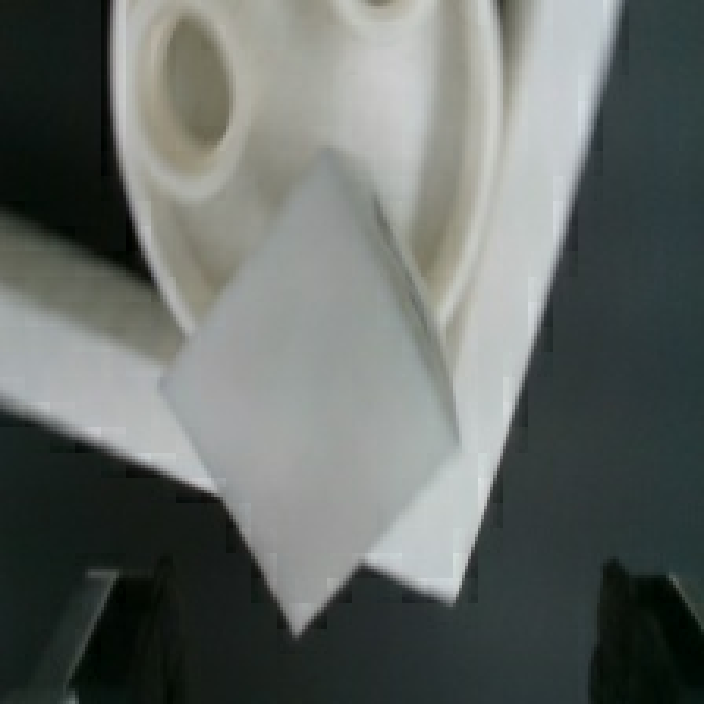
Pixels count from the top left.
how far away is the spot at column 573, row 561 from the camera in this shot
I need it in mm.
205 mm
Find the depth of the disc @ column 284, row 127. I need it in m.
0.154 m
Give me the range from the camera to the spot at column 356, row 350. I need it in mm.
81 mm
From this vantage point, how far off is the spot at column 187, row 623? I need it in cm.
20.1 cm
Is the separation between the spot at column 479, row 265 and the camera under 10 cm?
no
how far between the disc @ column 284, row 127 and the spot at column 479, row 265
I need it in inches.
2.5 in
